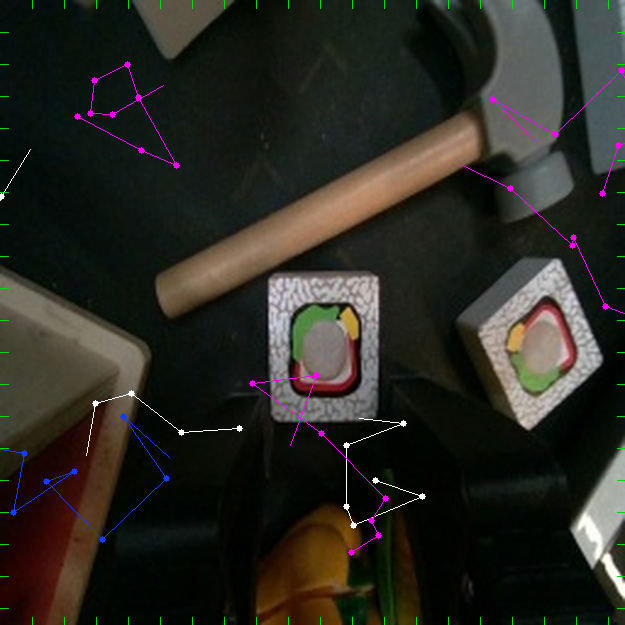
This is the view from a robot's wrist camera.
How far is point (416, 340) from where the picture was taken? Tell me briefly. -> The z-distance from the camera to point (416, 340) is 0.160m.
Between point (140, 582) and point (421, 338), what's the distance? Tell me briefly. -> Point (140, 582) and point (421, 338) sit about 0.122m from each other.
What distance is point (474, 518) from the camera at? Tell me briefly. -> Point (474, 518) appears at a camera distance of 0.071m.
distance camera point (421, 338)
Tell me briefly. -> Point (421, 338) is at a depth of 0.160m.
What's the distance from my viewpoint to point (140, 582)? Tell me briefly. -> Point (140, 582) is at a depth of 0.068m.
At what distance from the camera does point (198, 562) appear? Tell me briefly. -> The distance between the lens and point (198, 562) is 0.069m.
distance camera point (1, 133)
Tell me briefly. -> Point (1, 133) is at a depth of 0.147m.
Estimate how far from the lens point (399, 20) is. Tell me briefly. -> Judging by eye, point (399, 20) is 0.150m from the camera.
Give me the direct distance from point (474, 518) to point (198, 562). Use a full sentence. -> The direct distance between point (474, 518) and point (198, 562) works out to 0.051m.
